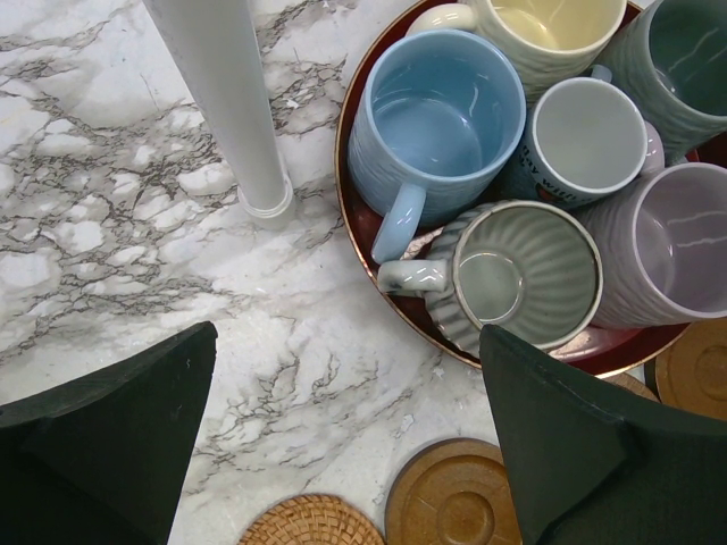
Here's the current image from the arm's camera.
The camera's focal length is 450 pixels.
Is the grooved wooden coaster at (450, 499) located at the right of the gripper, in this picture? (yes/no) Yes
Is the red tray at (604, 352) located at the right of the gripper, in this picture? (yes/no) Yes
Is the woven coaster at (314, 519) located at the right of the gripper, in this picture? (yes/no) No
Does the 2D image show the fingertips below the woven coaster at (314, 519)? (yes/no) No
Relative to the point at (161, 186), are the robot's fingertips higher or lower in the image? Lower
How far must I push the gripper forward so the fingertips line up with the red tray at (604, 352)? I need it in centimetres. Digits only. 8.4
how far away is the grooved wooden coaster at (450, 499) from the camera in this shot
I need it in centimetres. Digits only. 30.1
